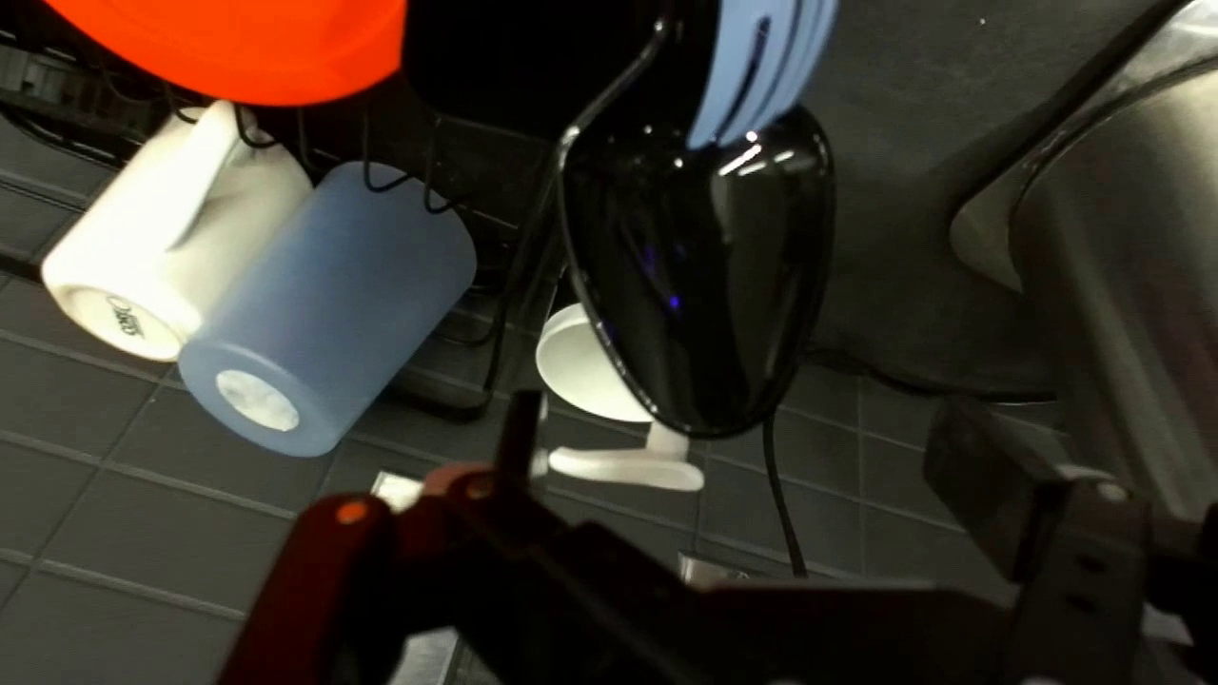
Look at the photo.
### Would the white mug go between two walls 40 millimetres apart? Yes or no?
No

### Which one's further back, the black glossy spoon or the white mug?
The white mug

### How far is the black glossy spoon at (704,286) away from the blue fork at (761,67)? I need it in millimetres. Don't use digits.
Thirty-nine millimetres

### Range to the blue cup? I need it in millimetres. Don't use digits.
Two hundred ninety-two millimetres

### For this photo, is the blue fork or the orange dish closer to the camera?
The blue fork

